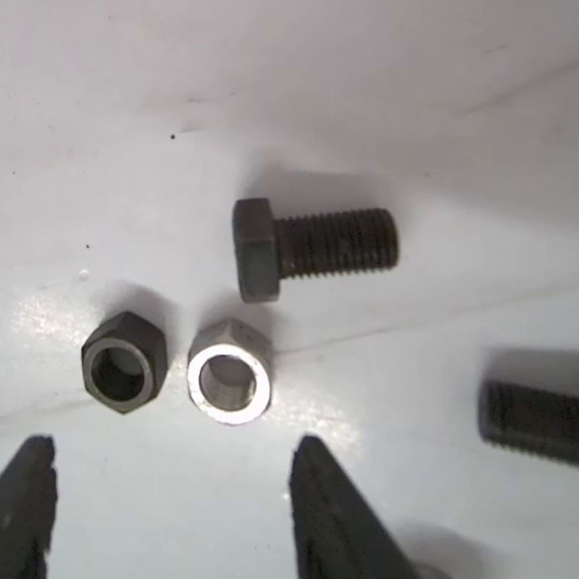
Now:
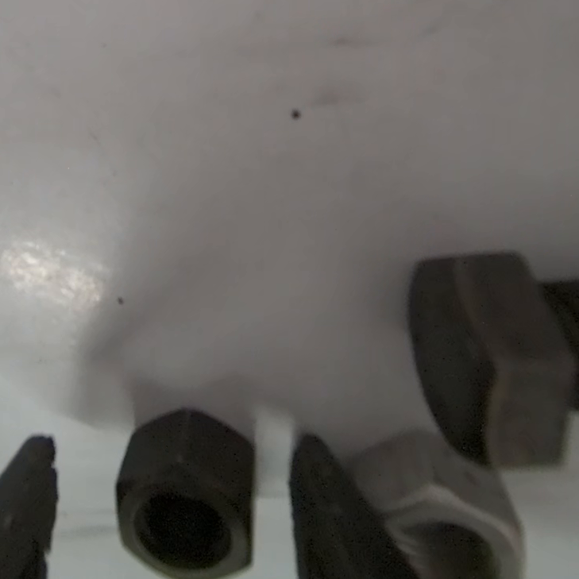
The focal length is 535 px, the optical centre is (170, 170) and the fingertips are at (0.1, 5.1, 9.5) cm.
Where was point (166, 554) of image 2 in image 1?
[108, 393]
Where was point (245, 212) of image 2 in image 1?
[151, 190]
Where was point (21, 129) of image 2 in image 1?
[35, 150]
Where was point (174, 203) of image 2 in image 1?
[115, 188]
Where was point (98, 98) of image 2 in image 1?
[75, 132]
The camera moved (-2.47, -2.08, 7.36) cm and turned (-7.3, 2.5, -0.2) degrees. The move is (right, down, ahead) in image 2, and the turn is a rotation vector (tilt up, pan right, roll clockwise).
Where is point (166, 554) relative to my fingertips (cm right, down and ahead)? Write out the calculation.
Same point in image 1: (108, 393)
Lens distortion: small
Corrected for the turn = (108, 393) rotated by (7.3, -2.5, 0.2) degrees = (87, 317)
Parallax in y = 317 − 554 = -237 px
Pixels from centre = 317 − 170 = 147 px
Depth = (focal length × move down − pixels from centre × move ahead) / parallax = (535 × (-2.08) − 147 × 7.36) / (-237) = (-1112.8 − 1081.92) / (-237) = -2194.72 / (-237) = 9.3 cm
Right of the camera ≈ -0.1 cm
Down from the camera ≈ 6.2 cm
From the fingertips = (right, down, depth) − fingertips = (-0.1, 6.2, 9.3) − (0.1, 5.1, 9.5) = (-0.2, 1.1, -0.2) cm
Between the fingers? yes
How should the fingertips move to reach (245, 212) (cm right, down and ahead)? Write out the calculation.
Same point in image 1: (151, 190)
Lens distortion: small
Corrected for the turn = (151, 190) rotated by (7.3, -2.5, 0.2) degrees = (127, 122)
Parallax in x = 127 − 245 = -118 px
Pixels from centre = 127 − 170 = -43 px
Depth = (focal length × move right − pixels from centre × move ahead) / parallax = (535 × (-2.47) − (-43) × 7.36) / (-118) = (-1321.45 − (-316.48)) / (-118) = -1004.97 / (-118) = 8.5 cm
Right of the camera = (x − centre x) × depth / focal length = (245 − 170) × 8.5 / 535 = 1.2 cm
Down from the camera = (y − centre y) × depth / focal length = (212 − 170) × 8.5 / 535 = 0.7 cm
From the fingertips = (right, down, depth) − fingertips = (1.2, 0.7, 8.5) − (0.1, 5.1, 9.5) = (1.1, -4.4, -1.0) cm
Between the fingers? no
